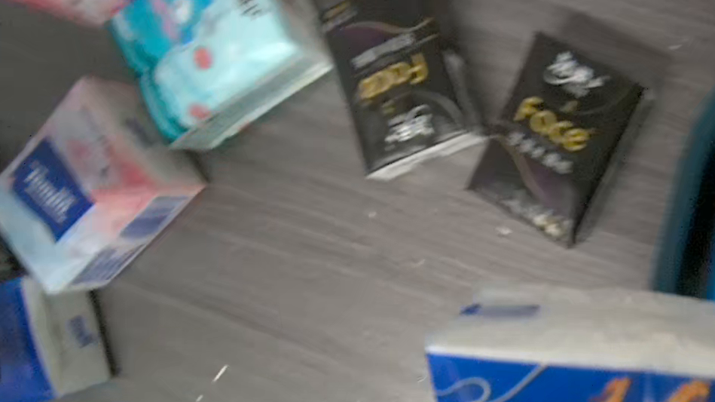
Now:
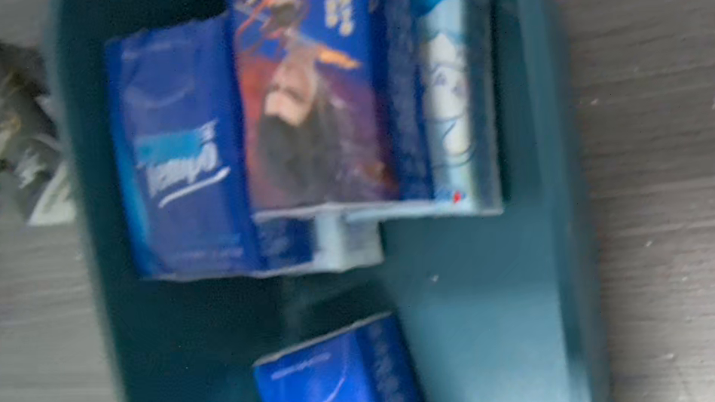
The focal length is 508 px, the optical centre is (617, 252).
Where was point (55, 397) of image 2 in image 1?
[261, 343]
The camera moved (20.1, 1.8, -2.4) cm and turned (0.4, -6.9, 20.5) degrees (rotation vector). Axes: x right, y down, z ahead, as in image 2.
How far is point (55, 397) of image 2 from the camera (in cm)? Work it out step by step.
In image 1: (261, 343)
Lens distortion: small, but non-square pixels can throw off triangulation
Depth: about 28.5 cm
